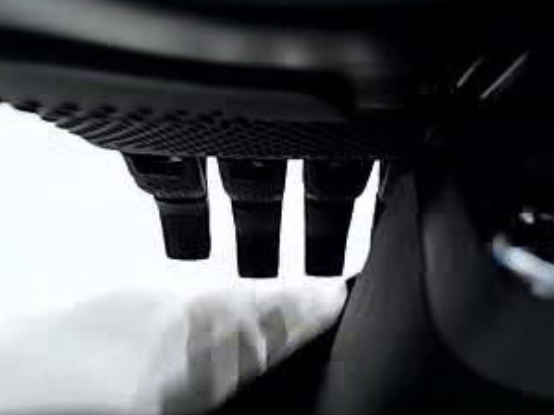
Tell me the distance from the camera to point [541, 326]. Answer in millimetres. No need to be exact.
51 mm

I want to know how far point [104, 86] is from the camera. Answer in millimetres. No need to be exact.
65 mm

Give me the depth of point [456, 202]. Answer in millimetres. No need to be exact.
58 mm

how far away is point [278, 6] from the camera in this shot
Answer in millimetres. No need to be exact.
54 mm

Range to point [391, 219]? Answer in millimetres. No need to be exact.
71 mm

what is distance between point [132, 89] and point [390, 402]
Answer in millimetres. No need to be exact.
48 mm

Estimate the camera's range to point [132, 89]. Answer in millimetres. No need to be exact.
66 mm

